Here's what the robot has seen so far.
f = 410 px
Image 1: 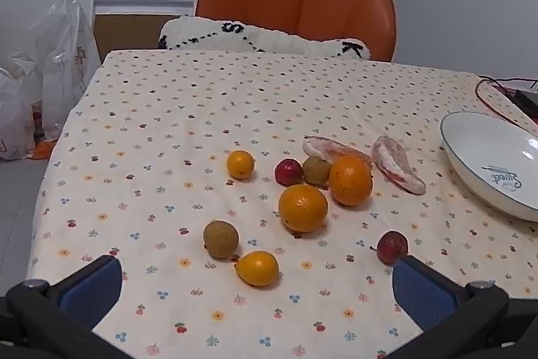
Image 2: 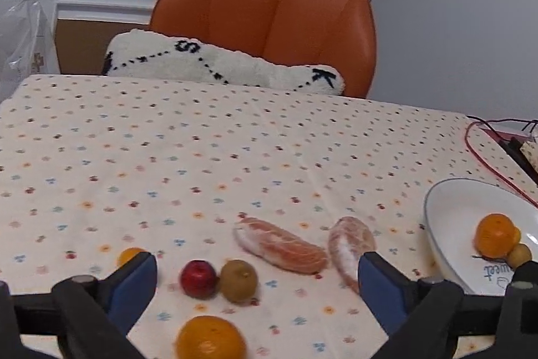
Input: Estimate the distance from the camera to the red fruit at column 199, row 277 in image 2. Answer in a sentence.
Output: The red fruit at column 199, row 277 in image 2 sits about 254 millimetres away.
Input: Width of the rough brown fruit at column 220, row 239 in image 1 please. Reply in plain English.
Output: The rough brown fruit at column 220, row 239 in image 1: about 25 millimetres.
